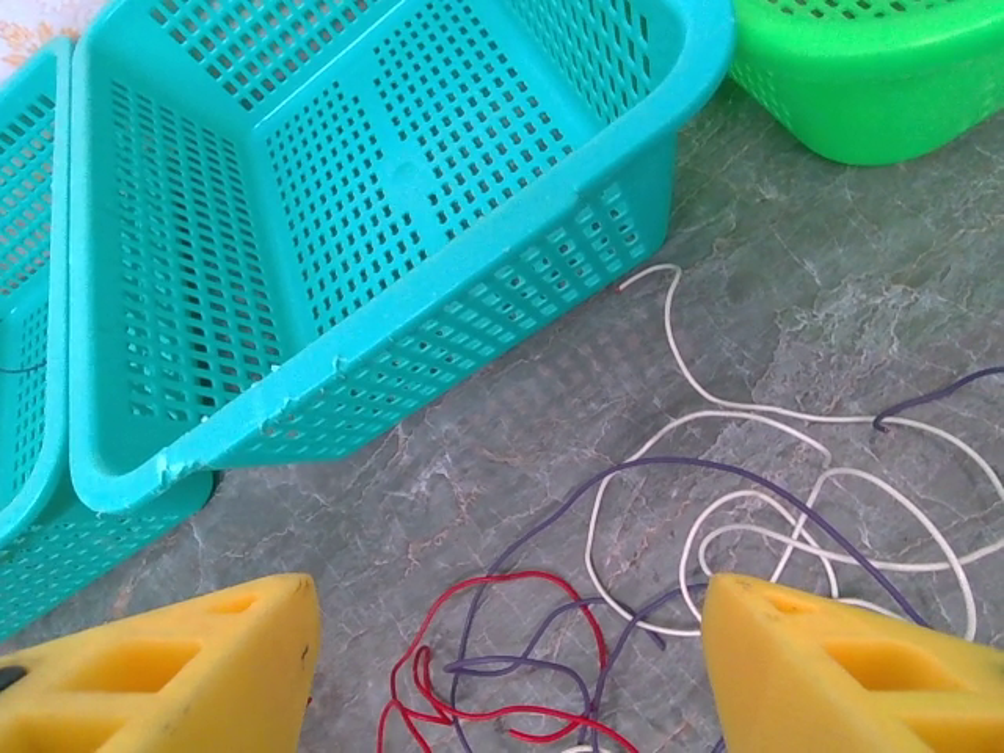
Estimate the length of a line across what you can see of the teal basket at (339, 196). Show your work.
True size ≈ 25.2 cm
Edge pixels: (76, 255), (650, 255)
Size in the image = 650 - 76 = 574 px
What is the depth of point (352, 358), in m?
0.176
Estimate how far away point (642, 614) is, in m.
0.212
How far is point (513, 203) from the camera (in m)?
0.166
